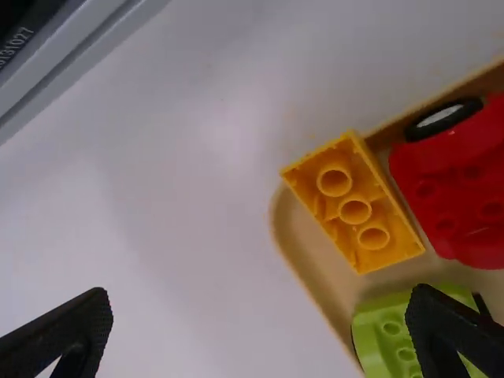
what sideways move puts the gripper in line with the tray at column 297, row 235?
right: 2.0 cm
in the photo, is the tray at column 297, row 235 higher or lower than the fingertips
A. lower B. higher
B.
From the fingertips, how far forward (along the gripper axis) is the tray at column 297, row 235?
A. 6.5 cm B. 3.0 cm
A.
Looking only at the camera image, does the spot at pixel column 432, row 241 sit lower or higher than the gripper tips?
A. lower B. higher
B.
